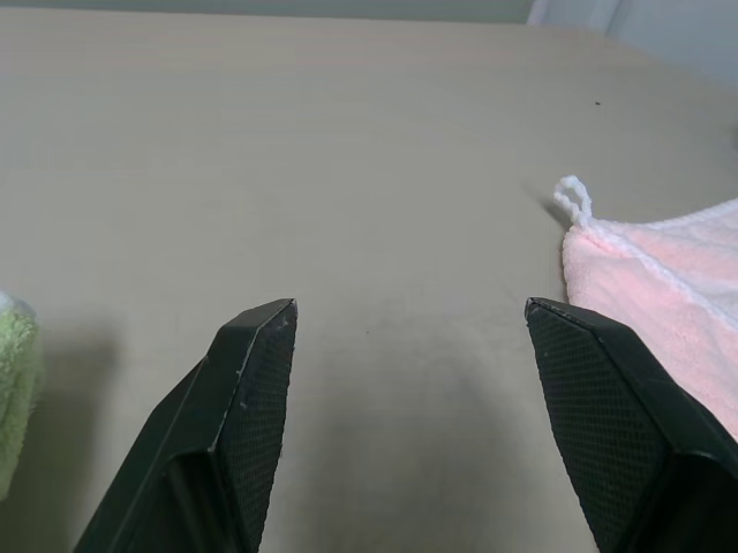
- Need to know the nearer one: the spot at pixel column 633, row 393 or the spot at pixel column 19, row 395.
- the spot at pixel column 633, row 393
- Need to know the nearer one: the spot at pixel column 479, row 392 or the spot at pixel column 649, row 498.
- the spot at pixel column 649, row 498
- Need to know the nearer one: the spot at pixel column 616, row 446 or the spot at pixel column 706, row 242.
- the spot at pixel column 616, row 446
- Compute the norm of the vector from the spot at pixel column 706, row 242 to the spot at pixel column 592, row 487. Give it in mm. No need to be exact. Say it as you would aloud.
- three hundred twenty millimetres
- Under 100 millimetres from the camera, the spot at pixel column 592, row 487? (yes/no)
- yes
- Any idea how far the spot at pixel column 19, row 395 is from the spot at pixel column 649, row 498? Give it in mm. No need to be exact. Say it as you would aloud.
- one hundred eighty-three millimetres
